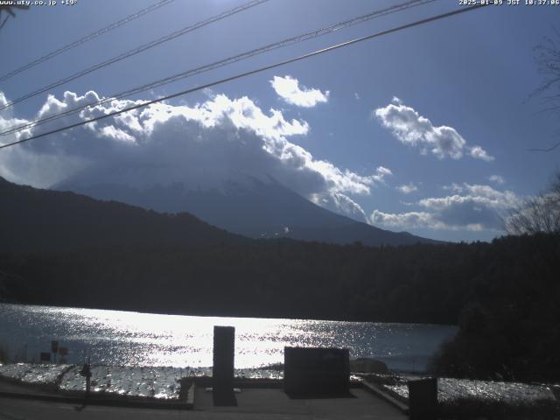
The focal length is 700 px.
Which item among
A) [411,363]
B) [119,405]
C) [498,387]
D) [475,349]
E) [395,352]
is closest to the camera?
[119,405]

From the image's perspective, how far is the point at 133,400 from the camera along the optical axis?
640 inches

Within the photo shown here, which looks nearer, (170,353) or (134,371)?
(134,371)

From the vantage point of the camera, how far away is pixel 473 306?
4409 centimetres

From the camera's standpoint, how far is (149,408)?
1581cm

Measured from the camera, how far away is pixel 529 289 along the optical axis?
41.9 meters

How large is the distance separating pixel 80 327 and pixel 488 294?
45.0m

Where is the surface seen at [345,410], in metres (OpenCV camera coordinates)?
(1.53, 4.72, 16.36)

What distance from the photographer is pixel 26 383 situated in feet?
59.2

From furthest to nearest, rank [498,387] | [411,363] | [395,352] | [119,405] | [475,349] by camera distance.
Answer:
[395,352]
[411,363]
[475,349]
[498,387]
[119,405]

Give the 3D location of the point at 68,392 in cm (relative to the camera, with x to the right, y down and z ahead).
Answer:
(-515, 444, 1694)

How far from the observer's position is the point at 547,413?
1314 centimetres

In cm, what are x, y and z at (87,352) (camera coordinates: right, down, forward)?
(-1519, 1125, 5500)

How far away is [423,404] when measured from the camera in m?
15.0

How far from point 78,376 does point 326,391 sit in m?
6.74

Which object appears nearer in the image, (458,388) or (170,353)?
(458,388)

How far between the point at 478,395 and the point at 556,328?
17.6m

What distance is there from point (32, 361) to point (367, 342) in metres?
54.9

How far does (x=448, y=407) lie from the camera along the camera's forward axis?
15.0 m

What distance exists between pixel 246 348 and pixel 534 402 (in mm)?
52114

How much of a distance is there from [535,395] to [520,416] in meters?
4.79

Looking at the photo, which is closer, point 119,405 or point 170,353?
point 119,405

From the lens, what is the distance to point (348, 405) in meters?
17.0
